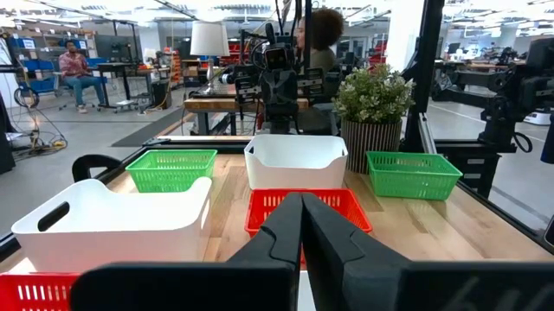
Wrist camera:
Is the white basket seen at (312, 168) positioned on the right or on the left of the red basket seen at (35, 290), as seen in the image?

Right

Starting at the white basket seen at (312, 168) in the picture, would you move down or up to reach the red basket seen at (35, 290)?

Down

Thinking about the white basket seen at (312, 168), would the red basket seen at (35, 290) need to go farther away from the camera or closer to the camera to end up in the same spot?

Farther

